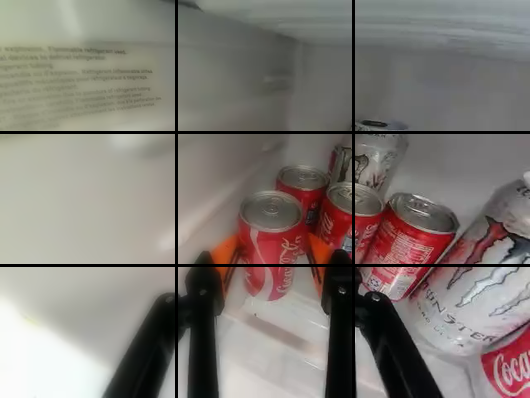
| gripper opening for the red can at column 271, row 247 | 5.2cm |
